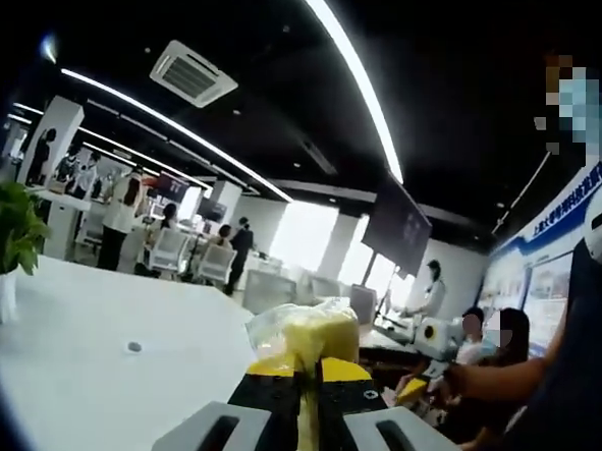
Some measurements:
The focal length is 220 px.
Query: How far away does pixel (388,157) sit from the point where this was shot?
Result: 2.03 metres
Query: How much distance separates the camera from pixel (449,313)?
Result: 2.85 metres
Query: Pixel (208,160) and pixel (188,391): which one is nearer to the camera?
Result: pixel (188,391)
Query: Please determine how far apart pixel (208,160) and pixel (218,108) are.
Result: 2.37 metres
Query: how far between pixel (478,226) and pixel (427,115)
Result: 2.04 metres
